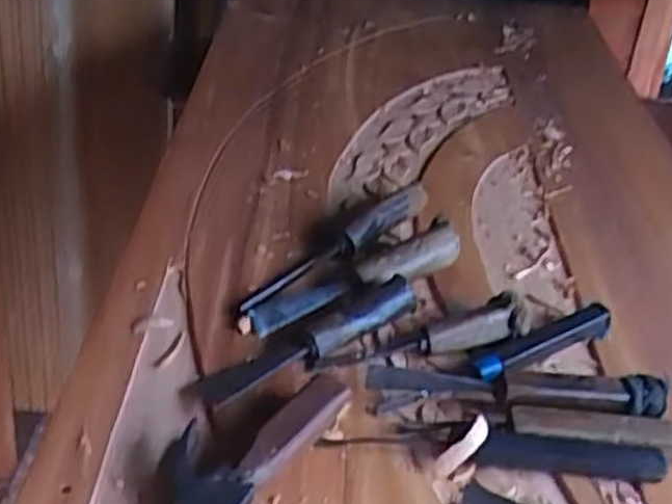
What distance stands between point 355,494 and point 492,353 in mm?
170

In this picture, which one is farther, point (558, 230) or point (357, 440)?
point (558, 230)

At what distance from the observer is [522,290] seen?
735 mm

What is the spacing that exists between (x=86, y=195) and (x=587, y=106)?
951 millimetres

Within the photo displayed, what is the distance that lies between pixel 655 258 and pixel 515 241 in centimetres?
13.6

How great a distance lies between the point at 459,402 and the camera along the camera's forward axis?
612mm

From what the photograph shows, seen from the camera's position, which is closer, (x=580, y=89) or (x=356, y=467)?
(x=356, y=467)

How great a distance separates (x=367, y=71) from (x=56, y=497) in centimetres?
73.2

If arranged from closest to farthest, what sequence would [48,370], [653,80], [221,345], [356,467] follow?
1. [356,467]
2. [221,345]
3. [48,370]
4. [653,80]

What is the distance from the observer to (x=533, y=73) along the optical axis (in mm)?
1102

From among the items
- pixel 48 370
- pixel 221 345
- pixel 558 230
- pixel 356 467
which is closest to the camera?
pixel 356 467

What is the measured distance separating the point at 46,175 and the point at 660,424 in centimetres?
107.1

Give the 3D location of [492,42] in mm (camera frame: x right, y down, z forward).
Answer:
(225, -301, 1160)

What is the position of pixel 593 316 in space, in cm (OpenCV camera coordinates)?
(21.2, 5.3, 66.7)

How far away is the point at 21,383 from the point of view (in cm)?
157.0

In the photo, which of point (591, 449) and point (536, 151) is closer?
point (591, 449)

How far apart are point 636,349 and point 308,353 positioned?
0.285 meters

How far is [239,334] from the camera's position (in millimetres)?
636

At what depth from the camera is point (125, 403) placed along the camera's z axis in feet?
1.842

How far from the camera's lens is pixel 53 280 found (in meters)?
1.465

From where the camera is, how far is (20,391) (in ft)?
5.171

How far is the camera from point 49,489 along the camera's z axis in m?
0.503

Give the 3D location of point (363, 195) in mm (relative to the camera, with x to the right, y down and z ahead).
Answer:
(27, -57, 822)
